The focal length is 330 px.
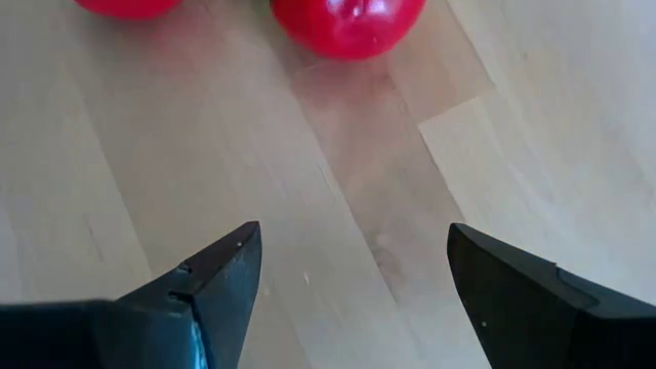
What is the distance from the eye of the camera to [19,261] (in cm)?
14.8

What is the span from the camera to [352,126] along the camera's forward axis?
6.43 inches

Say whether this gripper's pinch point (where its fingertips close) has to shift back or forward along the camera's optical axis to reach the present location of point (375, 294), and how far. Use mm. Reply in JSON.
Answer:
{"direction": "forward", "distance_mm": 44}

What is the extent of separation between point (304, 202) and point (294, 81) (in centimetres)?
6.0

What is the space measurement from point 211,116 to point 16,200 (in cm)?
9.5

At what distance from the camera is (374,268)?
15.5 centimetres

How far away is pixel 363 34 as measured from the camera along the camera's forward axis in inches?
5.18

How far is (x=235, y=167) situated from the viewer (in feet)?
0.52

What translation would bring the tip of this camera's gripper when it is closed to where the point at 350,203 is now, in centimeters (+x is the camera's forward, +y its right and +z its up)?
(4.9, 0.0, 1.0)

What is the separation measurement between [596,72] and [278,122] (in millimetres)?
167

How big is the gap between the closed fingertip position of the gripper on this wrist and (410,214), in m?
0.06

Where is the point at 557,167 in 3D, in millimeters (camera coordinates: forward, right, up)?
(166, 114, 9)

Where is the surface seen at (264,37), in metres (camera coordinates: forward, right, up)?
(0.168, -0.032, 0.074)

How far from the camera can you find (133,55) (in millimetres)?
163

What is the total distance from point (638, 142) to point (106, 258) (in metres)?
0.27

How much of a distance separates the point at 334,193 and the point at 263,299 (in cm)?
5.8

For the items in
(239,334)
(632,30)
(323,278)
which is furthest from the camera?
(632,30)

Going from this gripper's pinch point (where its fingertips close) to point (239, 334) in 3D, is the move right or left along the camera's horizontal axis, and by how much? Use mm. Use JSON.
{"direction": "left", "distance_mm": 33}

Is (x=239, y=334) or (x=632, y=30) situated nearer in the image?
(x=239, y=334)

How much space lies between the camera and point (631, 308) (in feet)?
0.20

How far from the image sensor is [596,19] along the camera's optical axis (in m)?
0.18

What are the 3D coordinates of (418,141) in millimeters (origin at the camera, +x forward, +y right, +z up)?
(164, 44, 21)

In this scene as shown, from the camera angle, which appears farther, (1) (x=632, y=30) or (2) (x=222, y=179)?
(1) (x=632, y=30)

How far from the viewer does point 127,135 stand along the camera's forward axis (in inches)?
6.21

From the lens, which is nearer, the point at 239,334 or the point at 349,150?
the point at 239,334

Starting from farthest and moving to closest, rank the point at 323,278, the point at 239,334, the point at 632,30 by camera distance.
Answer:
the point at 632,30 > the point at 323,278 > the point at 239,334

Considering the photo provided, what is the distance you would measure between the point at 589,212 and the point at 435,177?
79 millimetres
